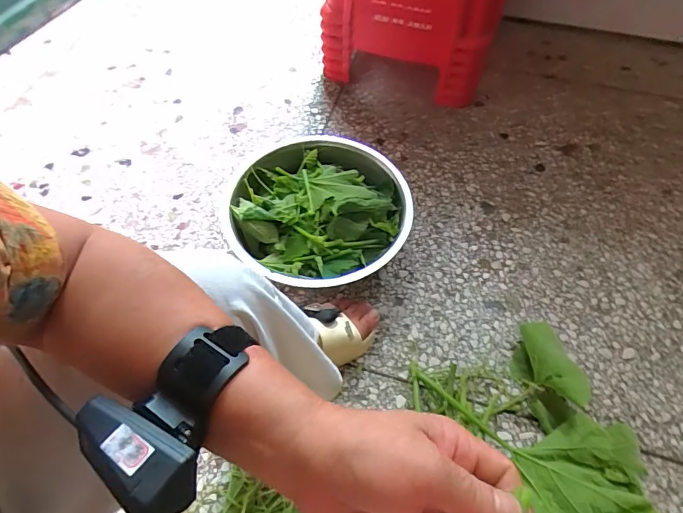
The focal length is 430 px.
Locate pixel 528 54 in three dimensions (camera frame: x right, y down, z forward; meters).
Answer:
(0.478, -0.517, 1.128)

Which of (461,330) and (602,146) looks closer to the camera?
(461,330)

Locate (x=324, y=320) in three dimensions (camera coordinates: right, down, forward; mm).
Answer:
(-28, 98, 666)

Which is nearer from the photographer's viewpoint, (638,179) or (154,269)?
(154,269)

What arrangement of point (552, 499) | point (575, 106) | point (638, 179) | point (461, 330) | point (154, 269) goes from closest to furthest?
point (154, 269)
point (552, 499)
point (461, 330)
point (638, 179)
point (575, 106)

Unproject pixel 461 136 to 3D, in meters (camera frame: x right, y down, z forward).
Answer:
(0.273, -0.273, 0.999)

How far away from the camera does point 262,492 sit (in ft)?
1.975

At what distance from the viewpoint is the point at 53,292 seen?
23.5 cm

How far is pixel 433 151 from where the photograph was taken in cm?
97.9

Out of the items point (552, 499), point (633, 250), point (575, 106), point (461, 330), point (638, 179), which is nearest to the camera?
point (552, 499)

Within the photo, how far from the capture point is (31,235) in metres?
0.220

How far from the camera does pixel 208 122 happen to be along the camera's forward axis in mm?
986

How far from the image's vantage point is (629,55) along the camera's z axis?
111.6 centimetres

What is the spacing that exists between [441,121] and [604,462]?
0.729m

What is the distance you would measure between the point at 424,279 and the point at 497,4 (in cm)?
57.4

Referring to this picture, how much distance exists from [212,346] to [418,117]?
90.1cm

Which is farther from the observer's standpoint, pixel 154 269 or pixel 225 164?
pixel 225 164

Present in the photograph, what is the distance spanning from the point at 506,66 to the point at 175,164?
33.73 inches

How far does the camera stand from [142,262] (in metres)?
0.255

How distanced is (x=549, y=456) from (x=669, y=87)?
0.928 metres

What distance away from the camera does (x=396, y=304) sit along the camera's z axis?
2.587ft

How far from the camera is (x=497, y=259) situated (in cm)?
84.0

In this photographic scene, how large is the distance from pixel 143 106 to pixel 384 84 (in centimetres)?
58.1
